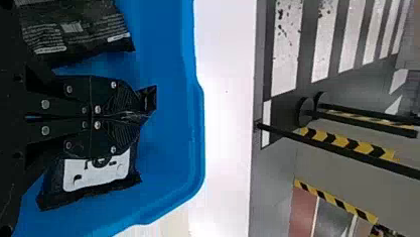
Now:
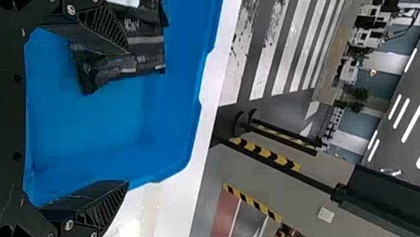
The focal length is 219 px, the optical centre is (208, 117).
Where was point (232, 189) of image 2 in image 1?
[306, 186]
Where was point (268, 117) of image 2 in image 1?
[339, 98]
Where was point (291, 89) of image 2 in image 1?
[365, 60]
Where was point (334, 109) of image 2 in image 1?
out of view
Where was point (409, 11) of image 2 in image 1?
out of view
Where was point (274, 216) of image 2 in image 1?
[366, 216]
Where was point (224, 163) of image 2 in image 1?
[292, 158]
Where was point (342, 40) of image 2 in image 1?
out of view
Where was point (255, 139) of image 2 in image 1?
[326, 127]
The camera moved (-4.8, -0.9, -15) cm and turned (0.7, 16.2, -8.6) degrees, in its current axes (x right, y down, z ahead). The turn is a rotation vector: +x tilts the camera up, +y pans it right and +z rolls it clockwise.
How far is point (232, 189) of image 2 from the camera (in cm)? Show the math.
Same point in image 1: (306, 186)
Lens distortion: small
Without the rotation = (306, 186) rotated by (-0.7, -16.2, 8.6) degrees = (228, 192)
Disparity in x = 228 − 232 = -4 px, too small to triangulate
Estimated depth ≈ 274.0 cm
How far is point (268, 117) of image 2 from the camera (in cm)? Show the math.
Same point in image 1: (339, 98)
Lens distortion: small
Without the rotation = (339, 98) rotated by (-0.7, -16.2, 8.6) degrees = (267, 116)
Disparity in x = 267 − 268 = -1 px, too small to triangulate
Estimated depth ≈ 346.1 cm
